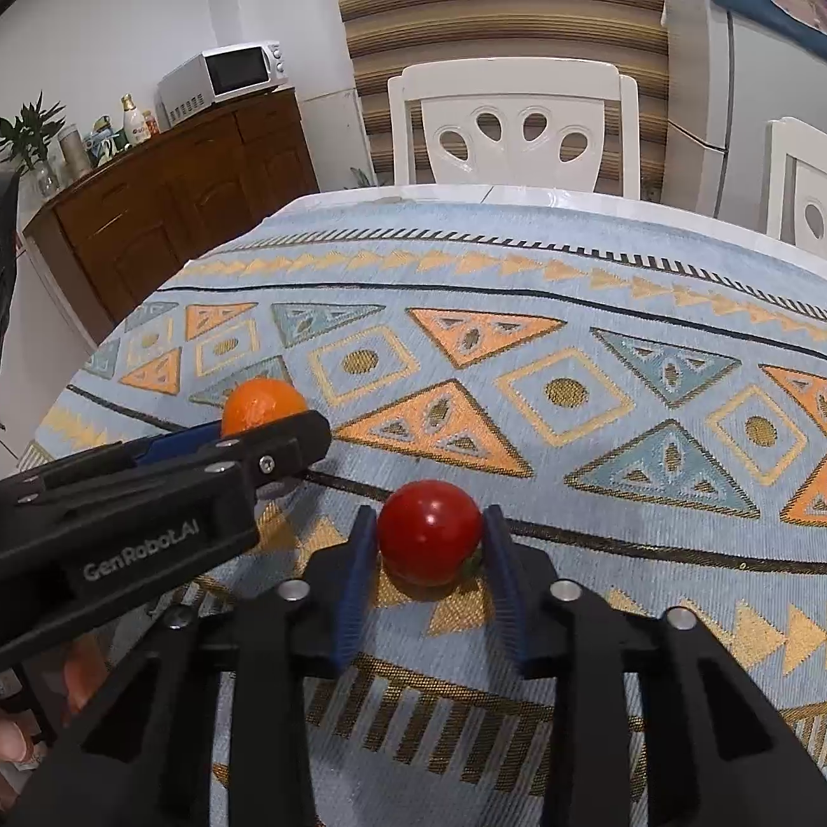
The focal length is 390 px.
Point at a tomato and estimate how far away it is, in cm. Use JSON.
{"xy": [429, 532], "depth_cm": 10.7}
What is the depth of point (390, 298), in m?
0.224
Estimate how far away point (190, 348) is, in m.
0.233
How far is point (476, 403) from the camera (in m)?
0.167
